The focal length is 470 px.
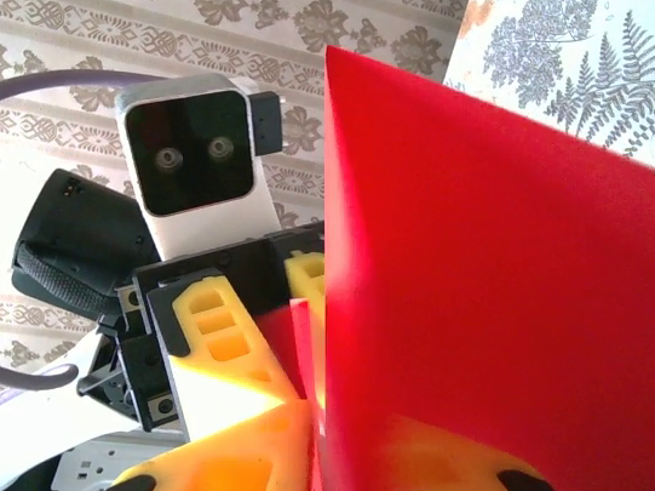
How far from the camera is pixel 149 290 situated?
0.164 m

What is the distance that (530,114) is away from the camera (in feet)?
1.329

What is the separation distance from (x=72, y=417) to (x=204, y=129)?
0.813 feet

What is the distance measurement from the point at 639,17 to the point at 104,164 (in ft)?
1.924

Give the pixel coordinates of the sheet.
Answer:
[509, 312]

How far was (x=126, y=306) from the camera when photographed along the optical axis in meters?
0.178

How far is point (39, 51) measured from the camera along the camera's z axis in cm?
56.7

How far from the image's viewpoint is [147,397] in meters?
0.181

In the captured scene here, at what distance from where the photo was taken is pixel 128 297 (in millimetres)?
179

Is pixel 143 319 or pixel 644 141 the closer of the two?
pixel 143 319

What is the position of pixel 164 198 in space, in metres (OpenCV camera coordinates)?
(-0.059, -0.017, 0.168)

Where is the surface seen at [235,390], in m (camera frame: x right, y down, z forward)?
(-0.023, 0.035, 0.115)

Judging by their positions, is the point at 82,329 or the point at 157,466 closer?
the point at 157,466

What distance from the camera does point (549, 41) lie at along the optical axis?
0.397 m

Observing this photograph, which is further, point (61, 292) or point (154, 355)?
point (61, 292)

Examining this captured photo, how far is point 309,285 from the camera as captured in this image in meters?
0.154

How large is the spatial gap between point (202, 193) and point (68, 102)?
51.9 cm

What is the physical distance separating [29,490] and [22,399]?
12.3 cm
